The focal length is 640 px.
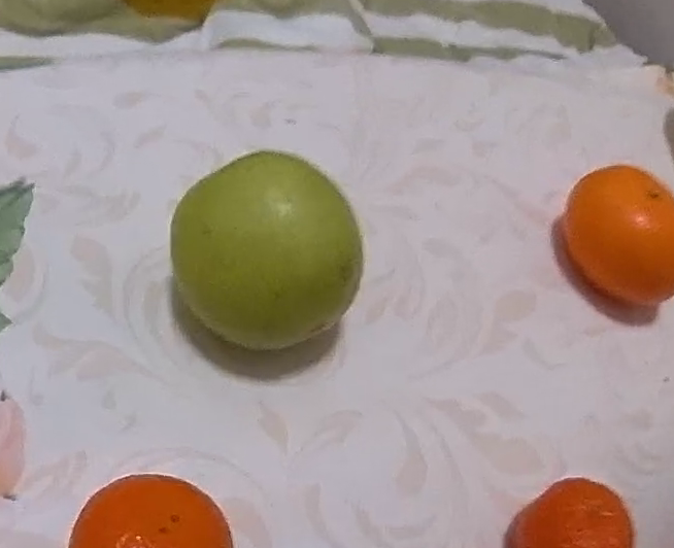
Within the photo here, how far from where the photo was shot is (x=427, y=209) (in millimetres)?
245

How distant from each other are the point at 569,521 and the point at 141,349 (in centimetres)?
12.9

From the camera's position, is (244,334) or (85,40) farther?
(85,40)

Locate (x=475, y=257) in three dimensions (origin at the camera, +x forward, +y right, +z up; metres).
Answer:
(0.238, 0.053, 0.008)

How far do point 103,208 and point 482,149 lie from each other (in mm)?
170

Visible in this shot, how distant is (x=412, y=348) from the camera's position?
20.3 centimetres

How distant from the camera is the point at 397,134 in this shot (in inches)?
10.62

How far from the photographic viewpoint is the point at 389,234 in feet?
0.76

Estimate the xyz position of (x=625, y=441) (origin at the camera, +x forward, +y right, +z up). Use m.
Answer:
(0.211, 0.109, -0.054)

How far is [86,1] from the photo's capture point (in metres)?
0.56

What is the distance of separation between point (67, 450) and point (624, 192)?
8.46 inches

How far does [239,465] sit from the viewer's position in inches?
6.38

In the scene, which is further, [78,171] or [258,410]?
[78,171]

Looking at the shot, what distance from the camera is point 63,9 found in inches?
21.76

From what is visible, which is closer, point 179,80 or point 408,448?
point 408,448

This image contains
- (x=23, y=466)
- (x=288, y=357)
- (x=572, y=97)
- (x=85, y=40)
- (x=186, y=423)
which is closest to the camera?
(x=23, y=466)

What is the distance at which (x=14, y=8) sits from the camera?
20.89 inches

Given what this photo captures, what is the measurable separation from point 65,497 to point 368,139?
18.3cm

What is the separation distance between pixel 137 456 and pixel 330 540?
0.06 m

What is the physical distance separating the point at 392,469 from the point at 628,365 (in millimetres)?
119

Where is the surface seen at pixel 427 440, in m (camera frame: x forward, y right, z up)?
(0.185, 0.028, -0.048)

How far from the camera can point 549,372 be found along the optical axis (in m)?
0.22

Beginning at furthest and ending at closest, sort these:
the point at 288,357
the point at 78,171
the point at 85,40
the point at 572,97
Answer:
the point at 85,40 → the point at 572,97 → the point at 78,171 → the point at 288,357
